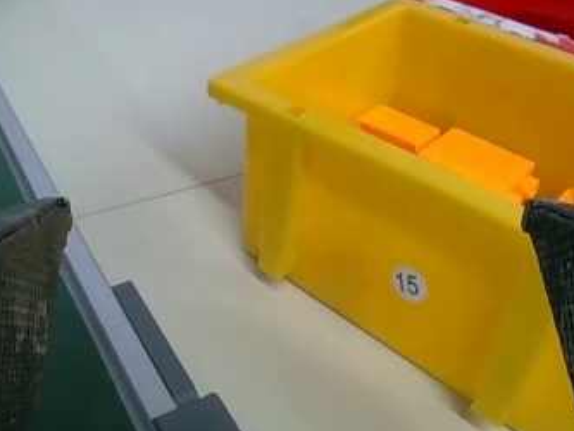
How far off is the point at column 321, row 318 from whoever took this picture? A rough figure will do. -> The camera sees the point at column 321, row 318 at a depth of 0.24 metres.
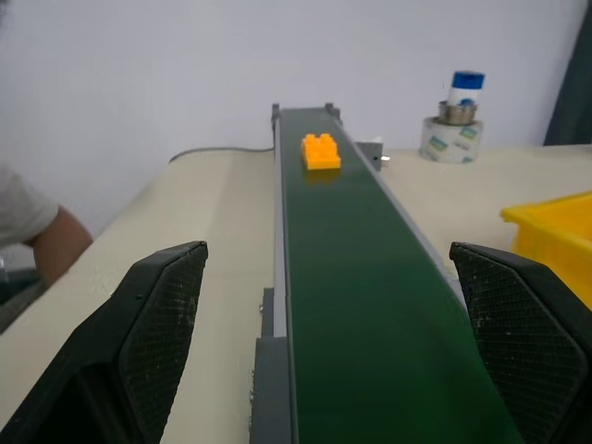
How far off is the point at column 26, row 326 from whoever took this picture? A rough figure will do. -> The camera sees the point at column 26, row 326 at a depth of 0.27 metres.
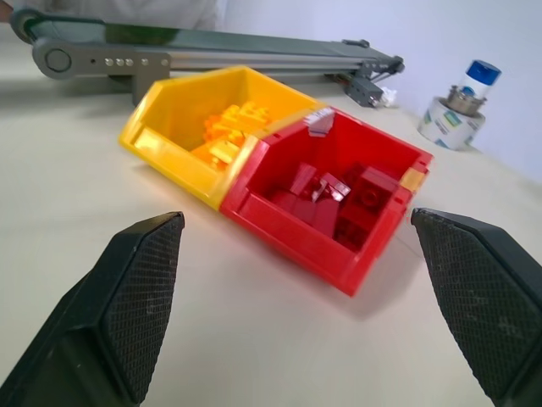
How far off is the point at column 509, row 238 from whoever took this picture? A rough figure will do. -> The camera sees the point at column 509, row 238 at a depth of 0.07 metres.
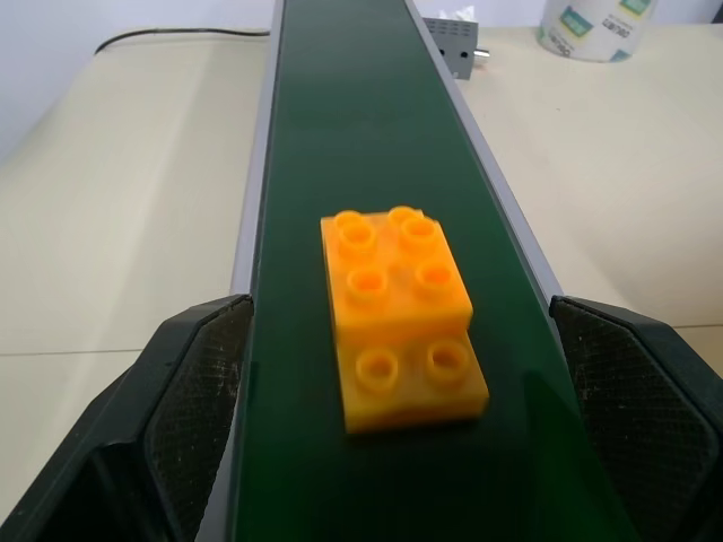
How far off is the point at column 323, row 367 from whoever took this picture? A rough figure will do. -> The camera sees the point at column 323, row 367 at a depth of 0.11 metres.
